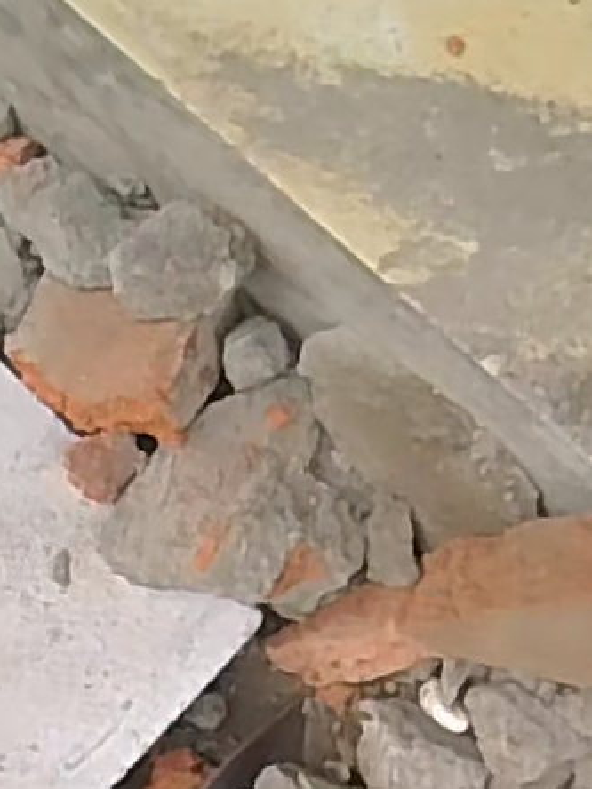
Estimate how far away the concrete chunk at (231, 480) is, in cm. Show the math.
Edges: (99, 529), (364, 529)
Real size ≈ 13.7 cm
Apparent size = 364 - 99 = 265 px
Focal length ≈ 1180 px
Distance = focal length × real size / apparent size = 1180 × 13.7 / 265 = 61.0 cm
